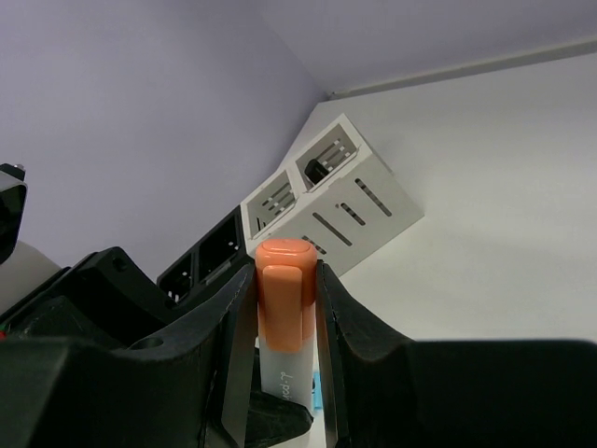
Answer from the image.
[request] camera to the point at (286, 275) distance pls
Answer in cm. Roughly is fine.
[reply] 13 cm
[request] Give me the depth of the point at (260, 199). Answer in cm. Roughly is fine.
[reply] 51 cm
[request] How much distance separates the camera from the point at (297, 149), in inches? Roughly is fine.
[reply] 30 in
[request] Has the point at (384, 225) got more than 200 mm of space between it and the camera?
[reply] yes
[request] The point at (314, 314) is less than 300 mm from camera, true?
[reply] yes
